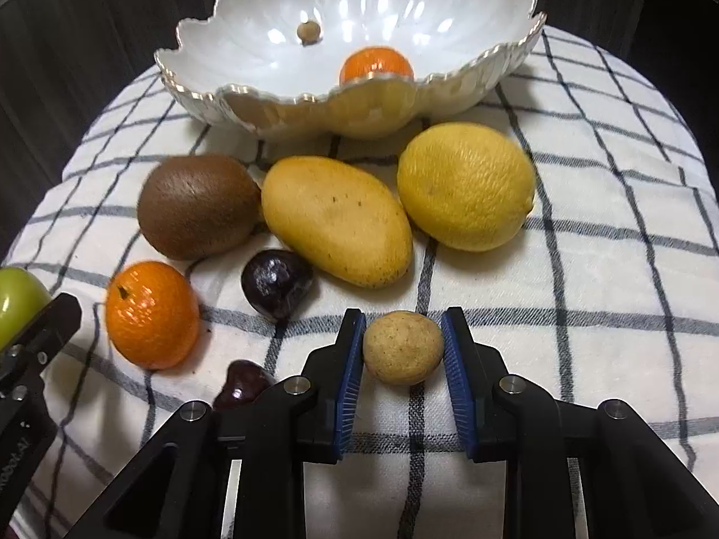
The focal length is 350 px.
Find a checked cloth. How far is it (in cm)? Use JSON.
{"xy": [624, 290], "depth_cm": 14.5}
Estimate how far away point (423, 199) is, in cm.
14.1
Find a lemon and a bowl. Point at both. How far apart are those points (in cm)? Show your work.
Lemon: at (465, 182), depth ≈ 13.0 cm
Bowl: at (240, 68), depth ≈ 26.2 cm
Offset across the image ≈ 20.4 cm
Depth offset = 26.2 - 13.0 = 13.2 cm
Distance = √(offset across the image² + depth offset²) = √(20.4² + 13.2²) = 24.3 cm
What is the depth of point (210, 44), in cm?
24.2
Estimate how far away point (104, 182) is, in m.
0.203
